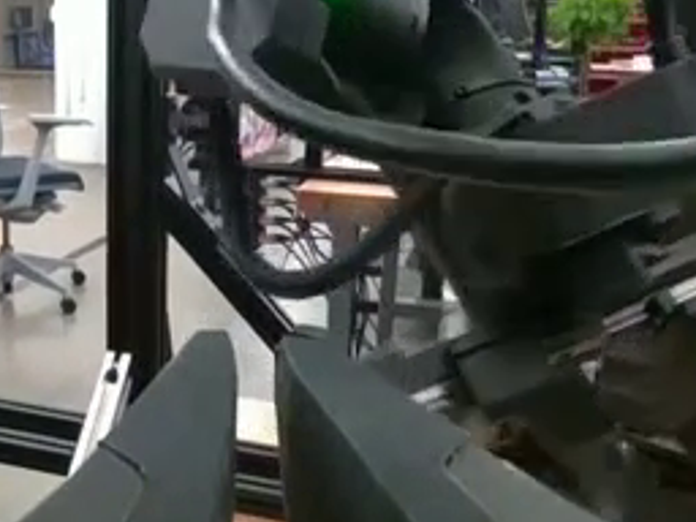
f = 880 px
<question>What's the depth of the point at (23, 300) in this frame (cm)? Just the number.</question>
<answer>353.7</answer>
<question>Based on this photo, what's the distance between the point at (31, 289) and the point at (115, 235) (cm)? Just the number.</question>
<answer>330.2</answer>
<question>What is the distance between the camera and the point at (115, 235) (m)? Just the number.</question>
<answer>0.608</answer>
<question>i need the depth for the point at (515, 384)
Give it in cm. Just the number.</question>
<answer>25.3</answer>
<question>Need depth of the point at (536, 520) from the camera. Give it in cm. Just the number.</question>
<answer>6.5</answer>
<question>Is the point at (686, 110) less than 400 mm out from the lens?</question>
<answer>Yes</answer>
